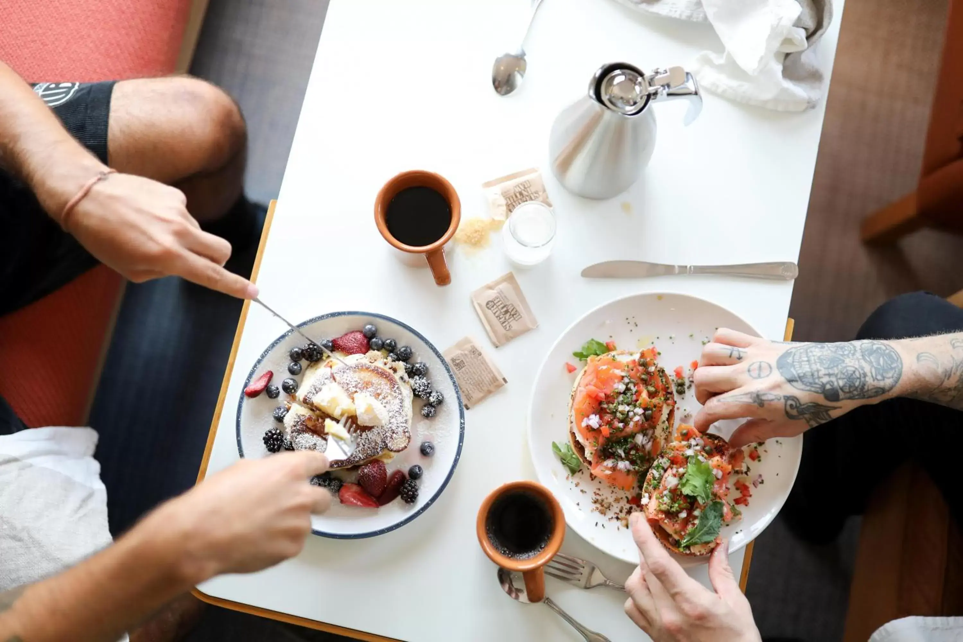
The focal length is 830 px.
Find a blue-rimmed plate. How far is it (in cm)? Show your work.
Location: (420, 427)
Edges: (270, 344), (443, 487)
Size in pixels = √((443 - 270)² + (487 - 344)²) = 224 px
Physical size ≈ 22.6 cm
Distance = focal length · physical size / size in pixels = 830 · 22.6 / 224 = 83.7 cm
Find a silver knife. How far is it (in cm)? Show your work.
Location: (666, 269)
Edges: (582, 271), (797, 271)
Size in pixels = 797 - 582 = 215 px
Physical size ≈ 23.0 cm
Distance = focal length · physical size / size in pixels = 830 · 23.0 / 215 = 88.8 cm
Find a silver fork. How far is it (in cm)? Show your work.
Location: (578, 573)
Edges: (546, 564), (624, 587)
Size in pixels = √((624 - 546)² + (587 - 564)²) = 81 px
Physical size ≈ 8.2 cm
Distance = focal length · physical size / size in pixels = 830 · 8.2 / 81 = 84.0 cm
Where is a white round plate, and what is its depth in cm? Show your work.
Location: (676, 348)
Edges: (587, 314), (730, 550)
Size in pixels = √((730 - 587)² + (550 - 314)²) = 276 px
Physical size ≈ 28.6 cm
Distance = focal length · physical size / size in pixels = 830 · 28.6 / 276 = 86.0 cm
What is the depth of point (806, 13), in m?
0.884
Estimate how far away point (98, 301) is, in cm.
104.3
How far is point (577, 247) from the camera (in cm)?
89.5
